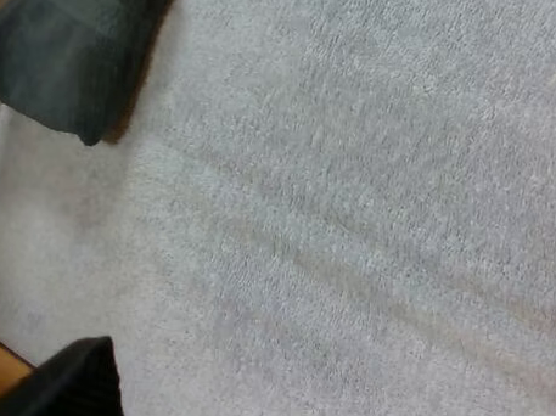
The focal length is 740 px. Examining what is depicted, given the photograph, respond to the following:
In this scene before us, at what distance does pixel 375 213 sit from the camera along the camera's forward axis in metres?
0.40

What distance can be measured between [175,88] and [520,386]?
0.29 metres

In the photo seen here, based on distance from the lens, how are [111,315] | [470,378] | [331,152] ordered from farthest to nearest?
[111,315] → [331,152] → [470,378]

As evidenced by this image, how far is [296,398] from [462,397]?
0.10m

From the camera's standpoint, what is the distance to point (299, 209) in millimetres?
433

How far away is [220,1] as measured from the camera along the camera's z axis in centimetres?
49.6

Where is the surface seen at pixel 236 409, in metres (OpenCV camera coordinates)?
(-0.024, 0.118, 0.436)

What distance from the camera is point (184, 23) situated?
51.2cm

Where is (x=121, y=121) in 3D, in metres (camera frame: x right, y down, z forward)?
(-0.110, -0.061, 0.531)

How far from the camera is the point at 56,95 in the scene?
511 mm

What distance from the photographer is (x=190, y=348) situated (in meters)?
0.46

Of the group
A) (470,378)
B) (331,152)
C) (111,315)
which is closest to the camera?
(470,378)

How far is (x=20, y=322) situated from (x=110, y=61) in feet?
0.68

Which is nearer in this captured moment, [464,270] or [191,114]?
[464,270]

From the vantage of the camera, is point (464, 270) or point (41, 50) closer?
point (464, 270)

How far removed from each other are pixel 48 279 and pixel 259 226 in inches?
7.47

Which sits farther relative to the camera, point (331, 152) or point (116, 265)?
point (116, 265)

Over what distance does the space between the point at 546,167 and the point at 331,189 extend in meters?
0.12

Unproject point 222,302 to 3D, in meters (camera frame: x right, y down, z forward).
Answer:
(-0.034, 0.058, 0.456)

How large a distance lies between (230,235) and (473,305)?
0.534 feet

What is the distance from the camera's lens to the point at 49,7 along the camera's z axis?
51.5 centimetres

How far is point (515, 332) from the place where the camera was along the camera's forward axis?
0.35 m

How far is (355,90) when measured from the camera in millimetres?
425
